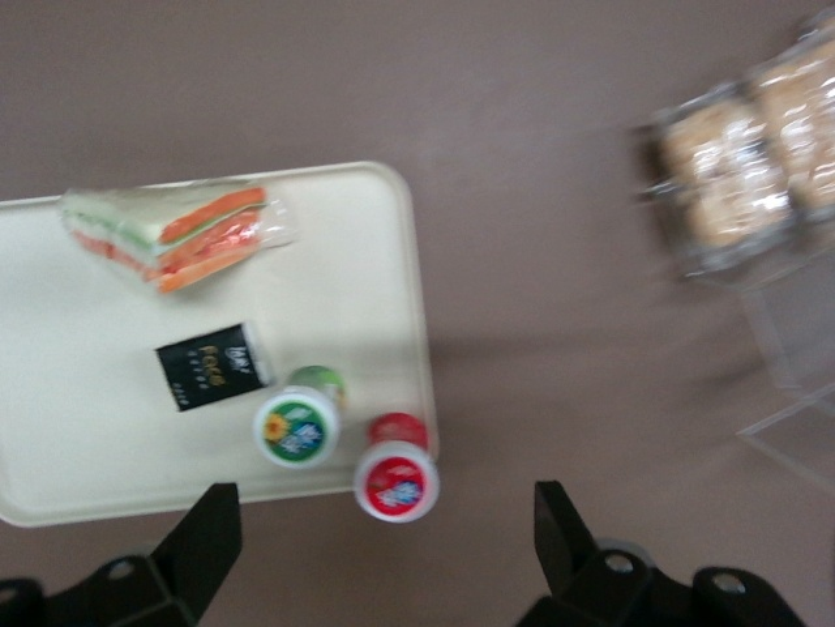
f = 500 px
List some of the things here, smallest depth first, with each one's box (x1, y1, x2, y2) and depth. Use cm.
- wrapped sandwich: [60, 180, 292, 293]; 31.5 cm
- packaged bread: [659, 86, 792, 248]; 35.2 cm
- packaged bread: [749, 35, 835, 219]; 35.4 cm
- black packet: [155, 324, 270, 411]; 38.7 cm
- white tray: [0, 163, 437, 526]; 42.0 cm
- clear plastic container: [740, 252, 835, 492]; 42.5 cm

